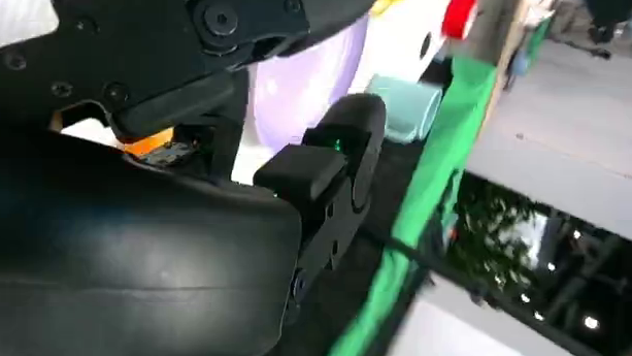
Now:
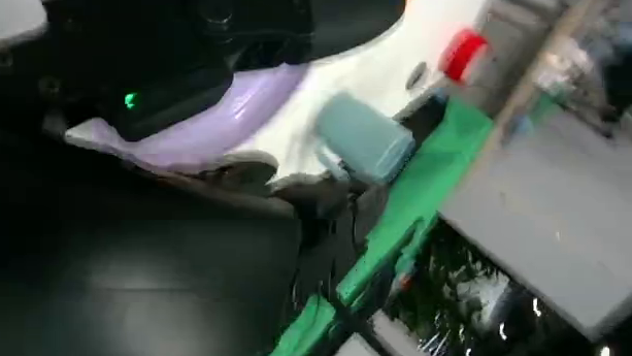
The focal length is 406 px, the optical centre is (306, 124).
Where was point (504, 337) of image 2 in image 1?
[557, 274]
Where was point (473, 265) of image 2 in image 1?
[509, 213]
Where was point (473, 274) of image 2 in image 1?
[511, 222]
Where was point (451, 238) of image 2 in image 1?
[481, 194]
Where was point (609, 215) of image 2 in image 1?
[624, 128]
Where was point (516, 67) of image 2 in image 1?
[502, 14]
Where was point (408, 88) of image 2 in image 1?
[422, 56]
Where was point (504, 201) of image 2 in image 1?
[523, 141]
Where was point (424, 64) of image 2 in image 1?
[430, 33]
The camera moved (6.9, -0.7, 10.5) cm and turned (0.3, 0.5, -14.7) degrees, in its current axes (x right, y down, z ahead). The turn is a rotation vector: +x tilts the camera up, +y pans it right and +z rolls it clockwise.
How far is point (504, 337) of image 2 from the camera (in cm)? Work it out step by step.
Same point in image 1: (557, 274)
Lens distortion: small
With the camera's turn undone = (557, 274) rotated by (-0.3, -0.5, 14.7) degrees = (506, 334)
Parallax in y = 334 - 337 = -3 px, too small to triangulate
Estimated depth: about 400.9 cm
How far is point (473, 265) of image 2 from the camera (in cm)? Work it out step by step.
Same point in image 1: (509, 213)
Lens distortion: small
With the camera's turn undone = (509, 213) rotated by (-0.3, -0.5, 14.7) degrees = (476, 263)
Parallax in x = 476 - 473 = 3 px, too small to triangulate
Estimated depth: about 363.5 cm
